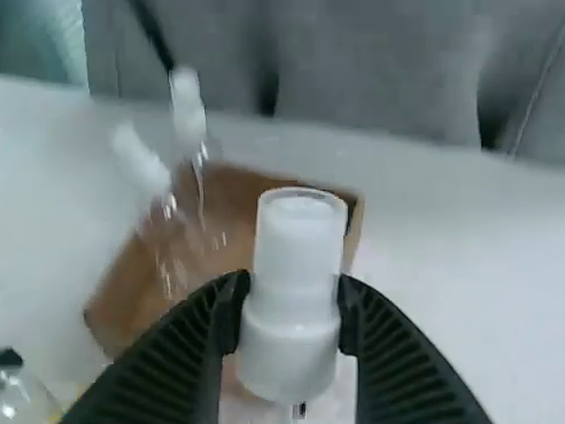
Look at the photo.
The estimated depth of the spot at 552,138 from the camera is 18.0 inches.
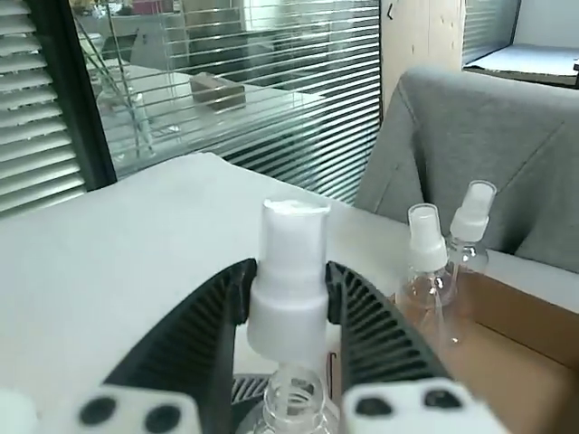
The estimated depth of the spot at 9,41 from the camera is 19.9 inches.
